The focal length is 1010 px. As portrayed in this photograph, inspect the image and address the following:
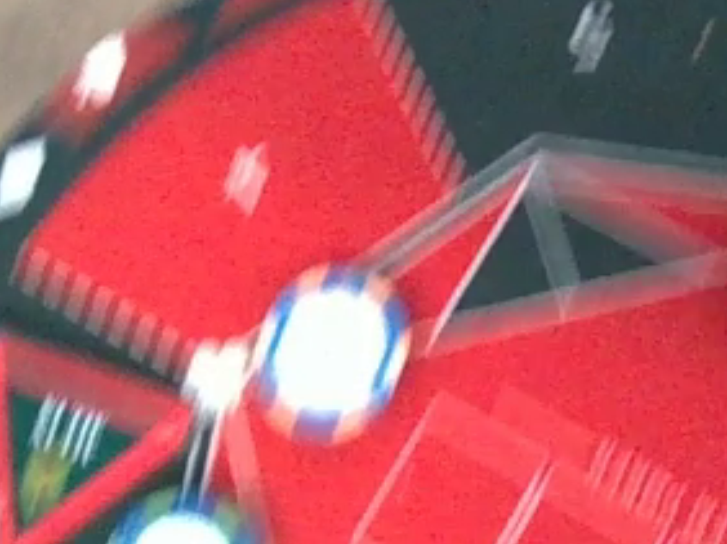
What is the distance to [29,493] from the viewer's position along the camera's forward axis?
0.916ft

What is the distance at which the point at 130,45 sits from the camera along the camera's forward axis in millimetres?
325

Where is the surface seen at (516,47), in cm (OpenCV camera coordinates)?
(4.8, -7.0, 31.5)

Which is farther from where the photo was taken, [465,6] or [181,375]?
[465,6]

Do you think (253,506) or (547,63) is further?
(547,63)

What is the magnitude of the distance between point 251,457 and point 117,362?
0.048 m

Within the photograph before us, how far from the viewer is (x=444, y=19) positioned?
0.320 meters

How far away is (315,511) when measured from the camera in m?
0.275

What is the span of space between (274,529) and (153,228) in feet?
0.316

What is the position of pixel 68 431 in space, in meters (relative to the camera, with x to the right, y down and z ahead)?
(-0.082, 0.045, 0.284)

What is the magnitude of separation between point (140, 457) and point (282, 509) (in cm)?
4.2

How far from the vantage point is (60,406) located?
287mm

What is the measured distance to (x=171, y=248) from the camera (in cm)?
30.2

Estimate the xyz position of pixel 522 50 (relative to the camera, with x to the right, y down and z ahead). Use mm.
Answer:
(50, -69, 315)

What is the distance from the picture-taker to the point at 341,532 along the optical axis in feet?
0.895

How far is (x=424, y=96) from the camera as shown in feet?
1.024

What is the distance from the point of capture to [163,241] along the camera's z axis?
11.91 inches

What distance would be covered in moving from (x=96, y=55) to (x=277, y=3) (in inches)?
2.31

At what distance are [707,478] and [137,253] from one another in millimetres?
176

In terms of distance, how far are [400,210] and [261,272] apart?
1.77 inches
